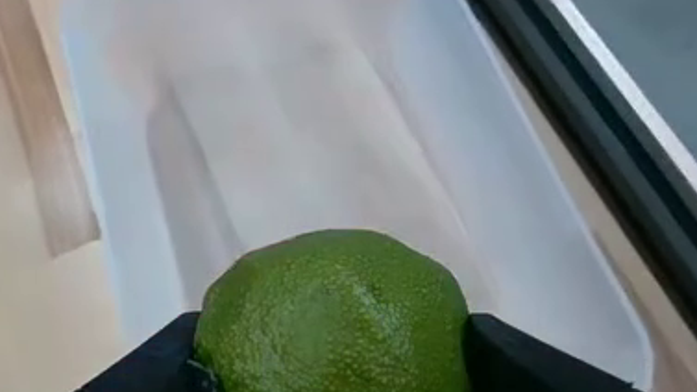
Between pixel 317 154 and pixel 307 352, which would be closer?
pixel 307 352

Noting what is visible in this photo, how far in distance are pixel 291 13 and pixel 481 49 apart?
92mm

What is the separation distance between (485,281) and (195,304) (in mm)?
108

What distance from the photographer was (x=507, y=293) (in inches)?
8.71

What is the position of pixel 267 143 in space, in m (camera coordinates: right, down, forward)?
(-0.034, -0.021, 0.249)

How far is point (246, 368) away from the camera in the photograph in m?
0.084

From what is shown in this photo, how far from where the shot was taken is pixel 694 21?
131.6 cm

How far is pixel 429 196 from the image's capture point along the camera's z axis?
0.239 metres

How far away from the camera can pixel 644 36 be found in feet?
4.256

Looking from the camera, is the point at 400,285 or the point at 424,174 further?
the point at 424,174

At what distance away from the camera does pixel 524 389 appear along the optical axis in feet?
0.283

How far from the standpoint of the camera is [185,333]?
93 mm

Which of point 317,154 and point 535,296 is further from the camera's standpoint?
point 317,154

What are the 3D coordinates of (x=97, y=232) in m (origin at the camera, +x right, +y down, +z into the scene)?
(-0.101, 0.014, 0.232)

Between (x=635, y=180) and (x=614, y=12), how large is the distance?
4.053 ft

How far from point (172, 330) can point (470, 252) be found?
154 mm

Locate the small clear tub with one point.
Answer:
(257, 119)

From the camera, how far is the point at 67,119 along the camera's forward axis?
0.254 metres
